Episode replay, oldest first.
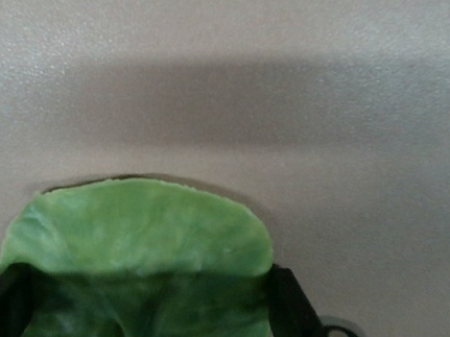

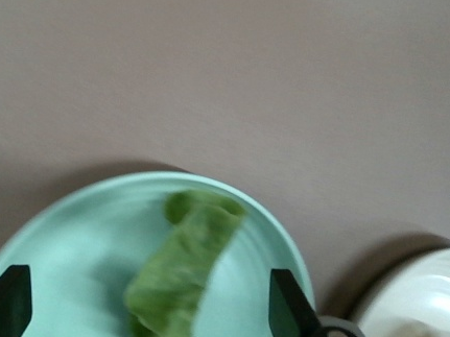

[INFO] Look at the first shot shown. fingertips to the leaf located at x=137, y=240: 3.6 centimeters
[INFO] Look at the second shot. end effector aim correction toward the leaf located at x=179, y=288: Right by 1.2 centimeters, then down by 2.9 centimeters
